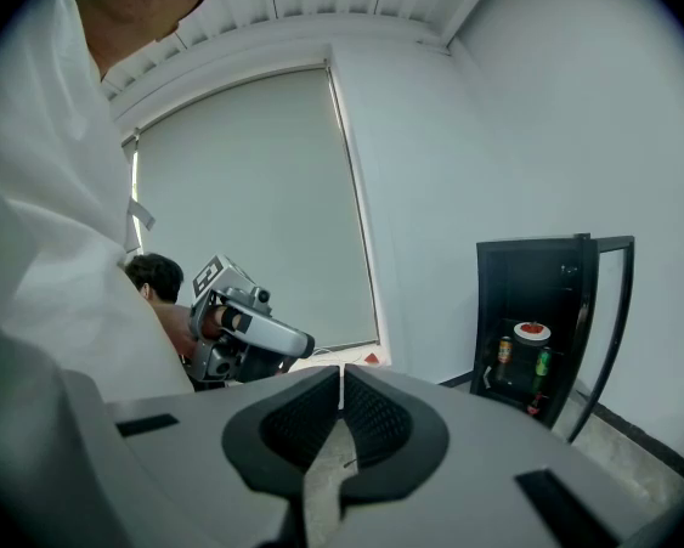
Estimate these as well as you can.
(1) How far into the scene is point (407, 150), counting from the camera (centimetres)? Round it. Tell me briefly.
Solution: 91 centimetres or so.
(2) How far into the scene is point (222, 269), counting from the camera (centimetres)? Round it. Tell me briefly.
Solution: 21 centimetres or so.
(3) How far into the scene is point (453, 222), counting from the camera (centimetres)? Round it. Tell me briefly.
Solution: 97 centimetres or so.
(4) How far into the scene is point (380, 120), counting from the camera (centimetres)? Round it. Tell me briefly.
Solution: 89 centimetres or so.
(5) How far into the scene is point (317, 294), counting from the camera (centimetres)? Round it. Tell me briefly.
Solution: 107 centimetres or so.
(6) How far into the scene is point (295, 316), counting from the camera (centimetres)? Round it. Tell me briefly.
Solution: 108 centimetres or so.
